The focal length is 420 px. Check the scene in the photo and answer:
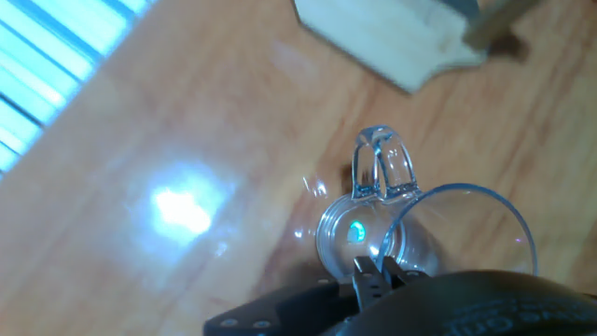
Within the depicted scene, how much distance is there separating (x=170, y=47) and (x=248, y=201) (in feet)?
0.478

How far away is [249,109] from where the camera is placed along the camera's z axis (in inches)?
14.27

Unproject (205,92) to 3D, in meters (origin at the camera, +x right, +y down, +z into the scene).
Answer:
(-0.084, -0.065, 0.358)

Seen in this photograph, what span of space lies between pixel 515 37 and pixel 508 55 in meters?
0.021

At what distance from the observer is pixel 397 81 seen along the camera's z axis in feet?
1.255

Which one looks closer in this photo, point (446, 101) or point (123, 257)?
point (123, 257)

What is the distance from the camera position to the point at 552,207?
40.0 centimetres

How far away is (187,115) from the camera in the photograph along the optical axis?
0.353m

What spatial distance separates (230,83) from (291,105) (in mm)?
55

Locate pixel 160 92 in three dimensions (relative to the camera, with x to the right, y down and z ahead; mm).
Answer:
(-119, -64, 351)

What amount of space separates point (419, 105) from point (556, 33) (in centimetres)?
17.2

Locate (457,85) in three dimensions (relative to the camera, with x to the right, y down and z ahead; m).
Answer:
(0.145, -0.080, 0.401)

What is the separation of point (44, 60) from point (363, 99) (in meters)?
0.267

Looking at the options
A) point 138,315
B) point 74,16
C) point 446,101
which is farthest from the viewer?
point 446,101

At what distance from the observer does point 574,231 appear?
1.315ft

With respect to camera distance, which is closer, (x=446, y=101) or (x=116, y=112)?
(x=116, y=112)

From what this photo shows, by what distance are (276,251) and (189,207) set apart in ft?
0.262

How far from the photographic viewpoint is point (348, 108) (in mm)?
378

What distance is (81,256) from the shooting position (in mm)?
326

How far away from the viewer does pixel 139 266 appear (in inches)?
13.06

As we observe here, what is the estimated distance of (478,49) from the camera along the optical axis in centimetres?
39.3

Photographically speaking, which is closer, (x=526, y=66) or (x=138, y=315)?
(x=138, y=315)

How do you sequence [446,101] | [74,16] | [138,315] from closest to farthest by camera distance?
1. [138,315]
2. [74,16]
3. [446,101]
